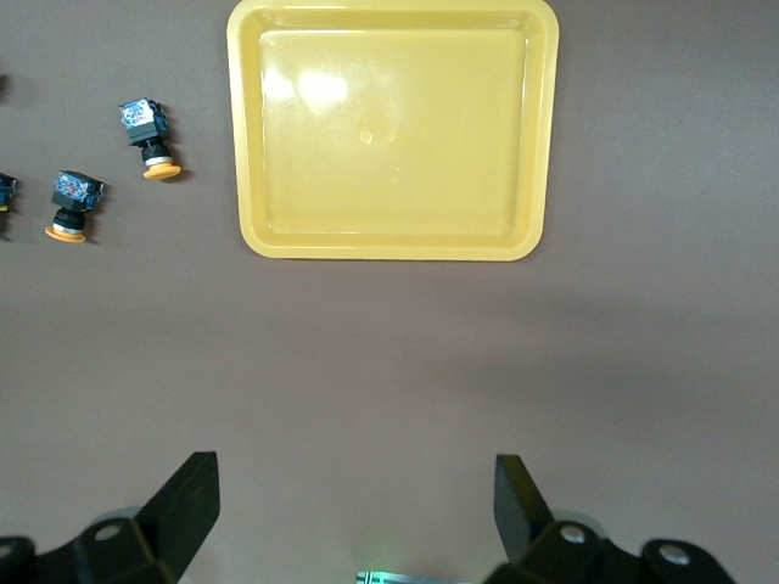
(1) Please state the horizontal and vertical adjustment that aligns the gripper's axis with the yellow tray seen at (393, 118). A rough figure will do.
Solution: 2 cm to the right, 21 cm up
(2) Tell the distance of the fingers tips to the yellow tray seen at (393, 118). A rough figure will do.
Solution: 43 cm
